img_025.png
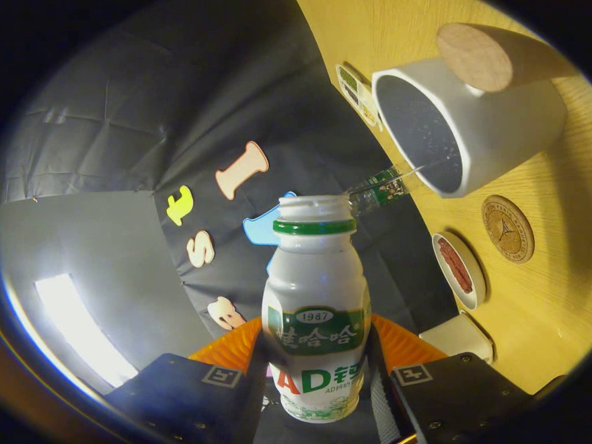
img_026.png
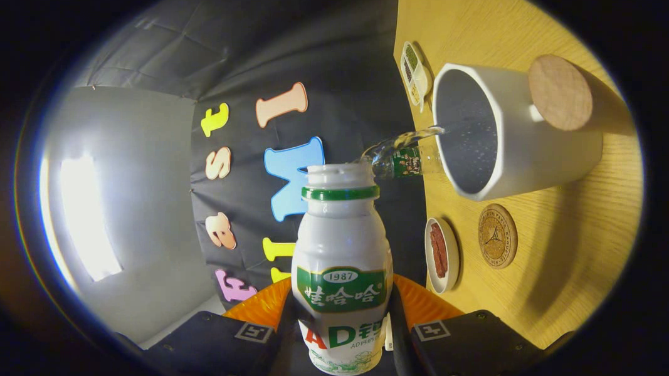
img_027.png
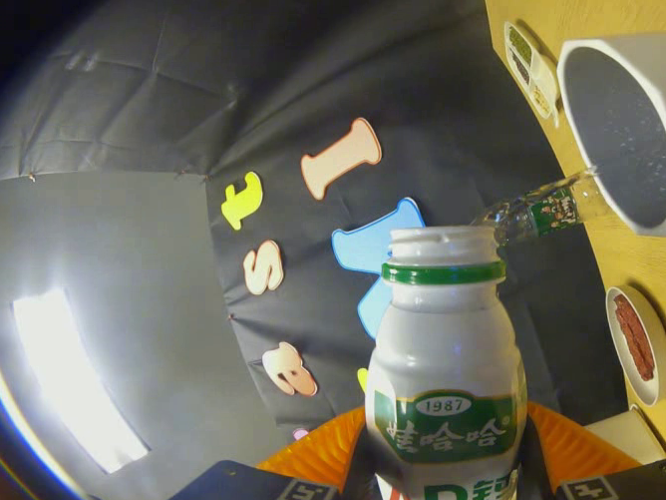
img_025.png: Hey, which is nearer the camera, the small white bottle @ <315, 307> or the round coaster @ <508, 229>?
small white bottle
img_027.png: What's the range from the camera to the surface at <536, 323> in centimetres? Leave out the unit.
60.8
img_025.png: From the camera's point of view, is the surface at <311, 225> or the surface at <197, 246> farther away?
surface at <197, 246>
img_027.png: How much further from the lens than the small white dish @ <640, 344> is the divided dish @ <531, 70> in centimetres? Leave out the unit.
10.3
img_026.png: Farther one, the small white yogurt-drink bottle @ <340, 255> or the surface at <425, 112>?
surface at <425, 112>
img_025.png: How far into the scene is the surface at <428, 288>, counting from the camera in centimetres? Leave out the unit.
62.4
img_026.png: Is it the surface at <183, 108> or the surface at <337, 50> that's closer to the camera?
surface at <337, 50>
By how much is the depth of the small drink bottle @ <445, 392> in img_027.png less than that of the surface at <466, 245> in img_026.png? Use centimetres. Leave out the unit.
17.2
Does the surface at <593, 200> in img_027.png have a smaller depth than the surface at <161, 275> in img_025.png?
yes
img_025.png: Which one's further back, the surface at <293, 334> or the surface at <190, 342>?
surface at <190, 342>
